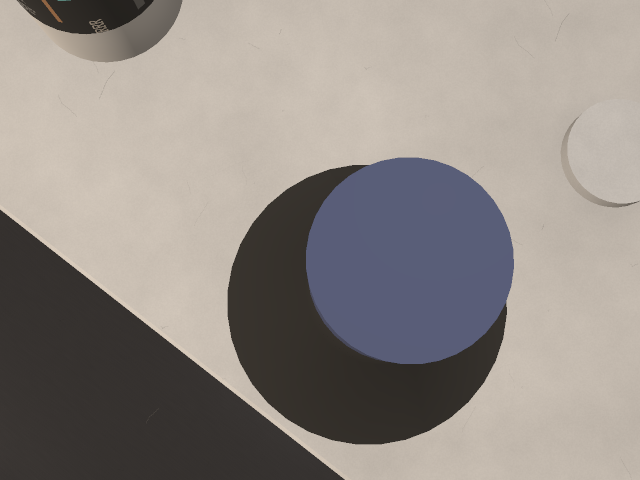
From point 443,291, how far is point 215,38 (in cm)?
34.1

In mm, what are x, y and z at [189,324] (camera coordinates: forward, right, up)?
(428, -62, -40)

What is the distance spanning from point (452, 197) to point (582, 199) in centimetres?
32.4

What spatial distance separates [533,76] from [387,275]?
339 millimetres

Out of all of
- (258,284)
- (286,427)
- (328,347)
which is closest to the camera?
(328,347)

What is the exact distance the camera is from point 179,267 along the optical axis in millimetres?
431

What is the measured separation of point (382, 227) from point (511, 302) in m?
0.312

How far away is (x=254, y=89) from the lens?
1.449 ft

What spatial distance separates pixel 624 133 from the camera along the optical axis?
427mm

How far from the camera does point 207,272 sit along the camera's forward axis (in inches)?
16.96

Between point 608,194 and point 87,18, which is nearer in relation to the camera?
point 87,18

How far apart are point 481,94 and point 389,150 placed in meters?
0.054

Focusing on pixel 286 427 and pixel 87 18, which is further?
pixel 286 427

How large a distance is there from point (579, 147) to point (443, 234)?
318 mm

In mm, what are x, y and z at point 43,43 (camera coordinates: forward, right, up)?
(444, -137, 97)

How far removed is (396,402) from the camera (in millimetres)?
212

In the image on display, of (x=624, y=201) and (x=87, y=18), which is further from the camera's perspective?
(x=624, y=201)

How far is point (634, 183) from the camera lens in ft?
1.391

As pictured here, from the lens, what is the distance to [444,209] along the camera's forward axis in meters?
0.130

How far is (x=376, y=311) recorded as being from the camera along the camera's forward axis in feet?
0.420

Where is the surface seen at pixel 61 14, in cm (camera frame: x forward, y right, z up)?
(38.1, -11.0, 9.6)

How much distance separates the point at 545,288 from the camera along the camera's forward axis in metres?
0.430

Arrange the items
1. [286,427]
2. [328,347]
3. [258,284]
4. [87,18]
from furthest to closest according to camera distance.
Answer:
[286,427] → [87,18] → [258,284] → [328,347]
